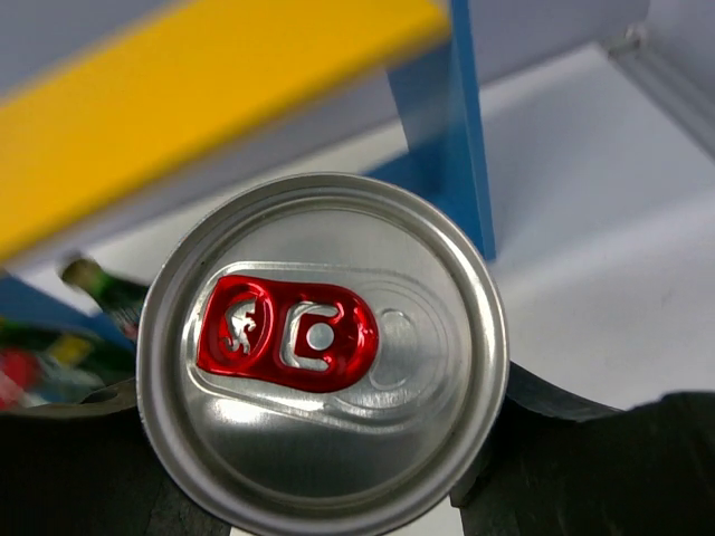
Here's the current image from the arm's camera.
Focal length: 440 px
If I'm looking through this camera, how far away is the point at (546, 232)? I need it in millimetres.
450 millimetres
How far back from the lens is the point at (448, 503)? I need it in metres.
0.029 metres
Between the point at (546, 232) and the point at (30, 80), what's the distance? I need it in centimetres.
59.0 centimetres
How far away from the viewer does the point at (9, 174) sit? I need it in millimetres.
270 millimetres
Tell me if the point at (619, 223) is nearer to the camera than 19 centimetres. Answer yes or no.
no
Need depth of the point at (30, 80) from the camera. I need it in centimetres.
48.8 centimetres
